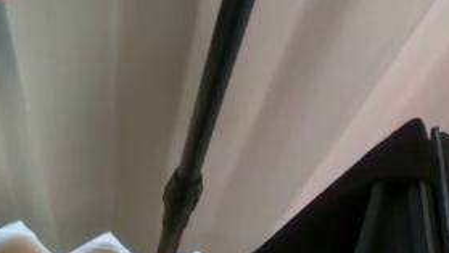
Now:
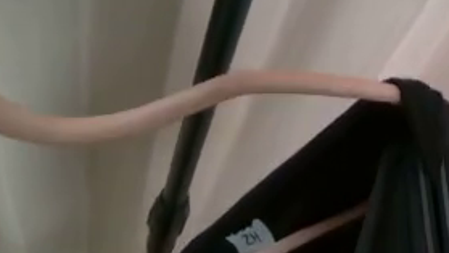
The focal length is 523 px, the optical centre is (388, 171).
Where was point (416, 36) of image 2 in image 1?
[427, 28]
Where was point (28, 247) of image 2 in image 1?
[58, 224]
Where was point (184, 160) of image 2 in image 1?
[197, 139]
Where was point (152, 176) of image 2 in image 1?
[173, 157]
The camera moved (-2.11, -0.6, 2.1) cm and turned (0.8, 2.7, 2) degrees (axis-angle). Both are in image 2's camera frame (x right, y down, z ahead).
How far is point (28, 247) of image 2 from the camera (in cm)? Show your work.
Same point in image 1: (58, 224)
Lens distortion: too large to triangulate
Depth ≈ 97.1 cm
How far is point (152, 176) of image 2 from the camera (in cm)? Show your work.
Same point in image 1: (173, 157)
Lens distortion: small
Corrected for the turn = (173, 157) rotated by (-0.8, -2.7, -2) degrees = (143, 172)
Parallax in x = 143 - 152 = -9 px, too small to triangulate
Depth ≈ 82.6 cm
